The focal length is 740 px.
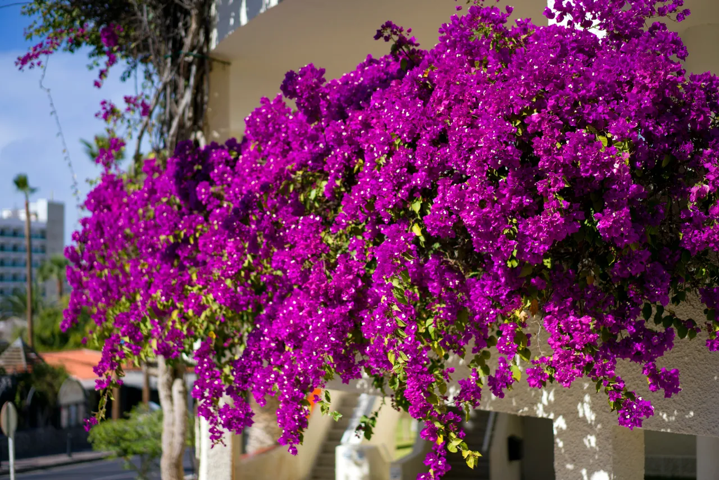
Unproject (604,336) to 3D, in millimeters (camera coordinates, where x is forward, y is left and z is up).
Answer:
(2771, -917, -363)

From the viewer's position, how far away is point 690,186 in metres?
2.76

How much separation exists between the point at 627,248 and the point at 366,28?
340 centimetres

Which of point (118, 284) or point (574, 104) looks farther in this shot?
point (118, 284)

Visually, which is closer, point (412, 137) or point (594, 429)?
point (412, 137)

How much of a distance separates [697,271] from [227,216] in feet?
7.43

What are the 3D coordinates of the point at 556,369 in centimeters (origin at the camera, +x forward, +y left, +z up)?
(269, -72, -47)

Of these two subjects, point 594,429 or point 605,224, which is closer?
point 605,224

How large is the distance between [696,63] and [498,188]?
10.5 ft

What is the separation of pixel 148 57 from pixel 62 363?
2961cm

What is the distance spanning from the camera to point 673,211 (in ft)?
9.68

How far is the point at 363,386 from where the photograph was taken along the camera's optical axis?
501 cm

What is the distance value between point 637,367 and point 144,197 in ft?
10.5

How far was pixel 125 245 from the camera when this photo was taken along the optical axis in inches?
201

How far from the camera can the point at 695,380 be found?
10.5ft

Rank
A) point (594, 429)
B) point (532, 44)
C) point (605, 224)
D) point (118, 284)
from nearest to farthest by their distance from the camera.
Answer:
1. point (605, 224)
2. point (532, 44)
3. point (594, 429)
4. point (118, 284)

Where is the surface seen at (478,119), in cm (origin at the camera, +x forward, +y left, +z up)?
(276, -45, 45)

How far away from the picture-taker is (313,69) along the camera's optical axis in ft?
11.9

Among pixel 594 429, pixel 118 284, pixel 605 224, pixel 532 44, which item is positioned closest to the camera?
pixel 605 224

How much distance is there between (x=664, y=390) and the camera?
2932 millimetres

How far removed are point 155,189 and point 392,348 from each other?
8.23ft

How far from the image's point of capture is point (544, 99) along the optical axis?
8.73 ft

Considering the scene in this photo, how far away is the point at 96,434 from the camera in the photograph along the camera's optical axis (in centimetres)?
1296
